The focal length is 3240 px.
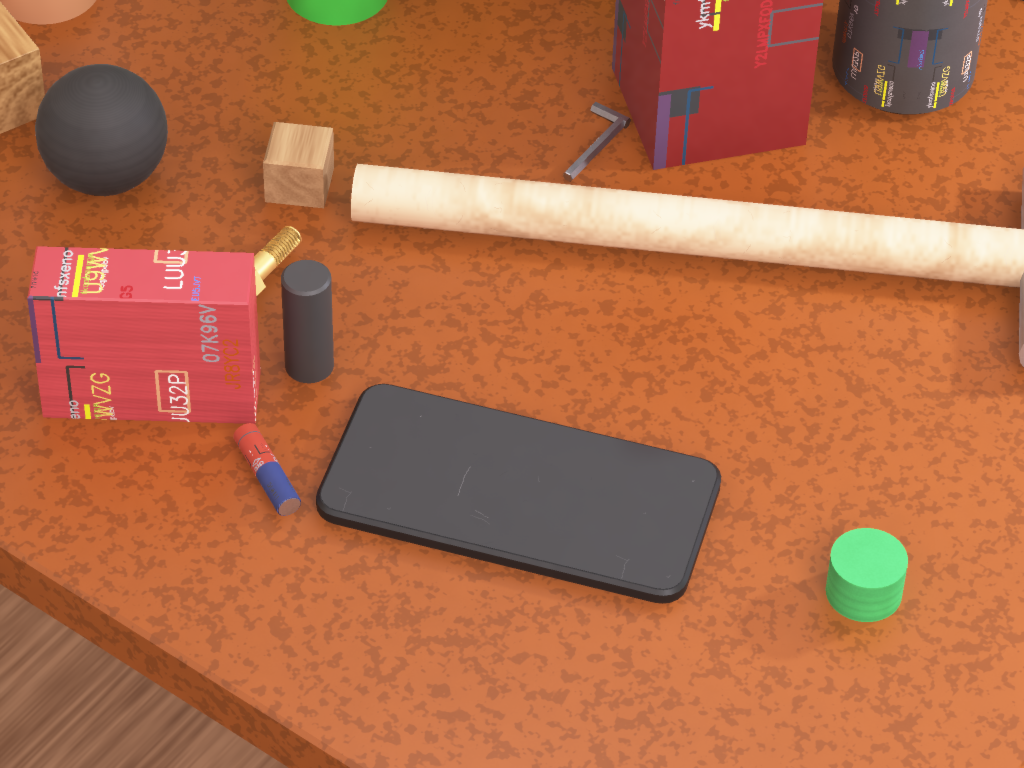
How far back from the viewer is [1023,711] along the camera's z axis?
1.234 meters

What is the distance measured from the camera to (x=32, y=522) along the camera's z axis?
128.7cm

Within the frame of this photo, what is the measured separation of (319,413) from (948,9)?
328mm

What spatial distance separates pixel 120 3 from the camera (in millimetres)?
1495

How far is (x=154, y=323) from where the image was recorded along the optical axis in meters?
1.280

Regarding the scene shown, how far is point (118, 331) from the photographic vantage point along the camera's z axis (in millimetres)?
1283

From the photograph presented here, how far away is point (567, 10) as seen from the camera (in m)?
1.498

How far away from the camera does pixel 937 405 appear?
1338mm

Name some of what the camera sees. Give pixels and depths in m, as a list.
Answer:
- box [145,334]: 1.284 m
- cylinder [307,321]: 1.310 m

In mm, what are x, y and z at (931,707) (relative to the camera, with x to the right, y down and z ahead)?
(160, 123, 1235)

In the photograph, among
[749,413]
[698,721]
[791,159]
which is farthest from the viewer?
[791,159]

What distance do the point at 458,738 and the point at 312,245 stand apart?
26.7 cm

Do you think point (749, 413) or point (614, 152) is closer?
point (749, 413)

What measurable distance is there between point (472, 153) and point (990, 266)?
23.5 centimetres

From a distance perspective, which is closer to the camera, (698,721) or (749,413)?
(698,721)

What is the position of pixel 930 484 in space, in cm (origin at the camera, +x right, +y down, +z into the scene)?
(16.9, 4.1, 130.9)

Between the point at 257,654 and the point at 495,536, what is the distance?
4.17 inches

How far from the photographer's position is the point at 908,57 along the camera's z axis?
4.667 feet
